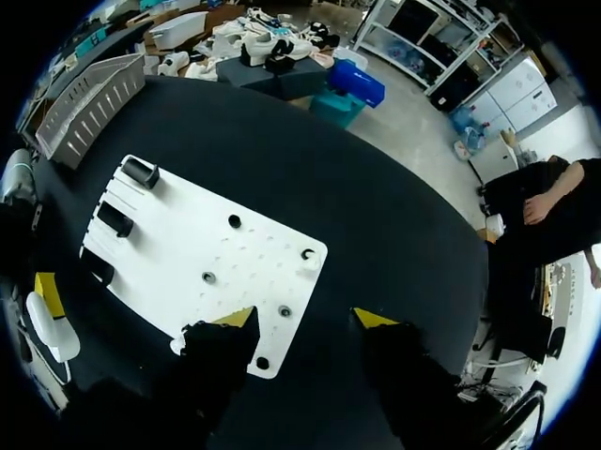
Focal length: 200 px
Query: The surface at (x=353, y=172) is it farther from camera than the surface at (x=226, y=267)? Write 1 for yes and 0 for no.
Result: 1
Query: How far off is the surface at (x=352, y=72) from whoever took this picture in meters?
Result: 0.812
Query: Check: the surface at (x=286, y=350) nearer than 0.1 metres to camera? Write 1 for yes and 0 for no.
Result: 0
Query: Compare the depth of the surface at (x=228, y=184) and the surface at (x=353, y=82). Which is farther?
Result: surface at (x=353, y=82)
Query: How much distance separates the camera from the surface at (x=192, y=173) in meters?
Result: 0.199
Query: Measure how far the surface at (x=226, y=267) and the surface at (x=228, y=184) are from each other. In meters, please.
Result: 0.094
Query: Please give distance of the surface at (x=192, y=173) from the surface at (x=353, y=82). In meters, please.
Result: 1.073
